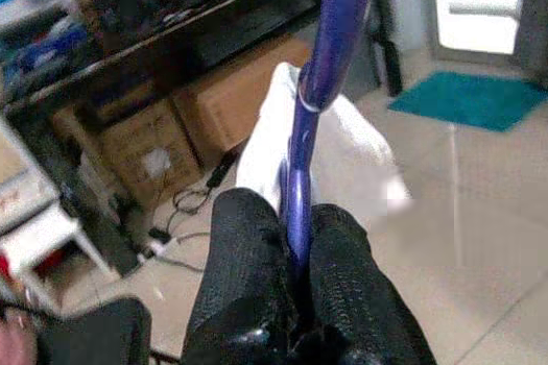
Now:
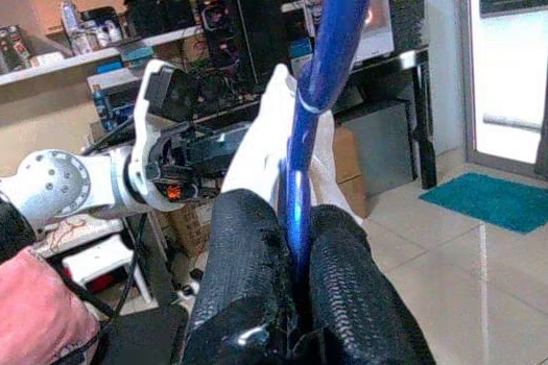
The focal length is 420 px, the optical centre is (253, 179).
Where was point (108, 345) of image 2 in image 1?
[59, 352]
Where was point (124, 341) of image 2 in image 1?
[79, 343]
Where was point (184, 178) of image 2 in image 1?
moved
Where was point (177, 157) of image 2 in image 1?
moved
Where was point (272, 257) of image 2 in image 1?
on the gripper
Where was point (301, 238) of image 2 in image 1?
on the gripper
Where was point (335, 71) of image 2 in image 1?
on the gripper
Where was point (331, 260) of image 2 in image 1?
on the gripper
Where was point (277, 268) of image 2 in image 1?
on the gripper
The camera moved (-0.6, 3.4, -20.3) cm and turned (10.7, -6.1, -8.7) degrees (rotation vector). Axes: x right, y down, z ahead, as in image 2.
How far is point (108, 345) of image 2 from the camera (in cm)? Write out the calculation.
Same point in image 1: (59, 352)
Lens distortion: small
With the camera's turn undone = (59, 352) rotated by (-10.7, 6.1, 8.7) degrees = (65, 410)
Disparity in y = 410 - 345 = 65 px
Pixels from centre = 410 - 179 = 231 px
Depth = (focal length · move down - pixels from centre · move ahead) / disparity = (420 · 3.4 - 231 · (-20.3)) / 65 = (1428 - (-4689.3)) / 65 = 6117.3 / 65 = 94.1 cm
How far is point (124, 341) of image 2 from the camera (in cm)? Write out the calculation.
Same point in image 1: (79, 343)
Lens distortion: small
With the camera's turn undone = (79, 343) rotated by (-10.7, 6.1, 8.7) degrees = (87, 404)
Disparity in y = 404 - 341 = 63 px
Pixels from centre = 404 - 179 = 225 px
Depth = (focal length · move down - pixels from centre · move ahead) / disparity = (420 · 3.4 - 225 · (-20.3)) / 63 = (1428 - (-4567.5)) / 63 = 5995.5 / 63 = 95.2 cm
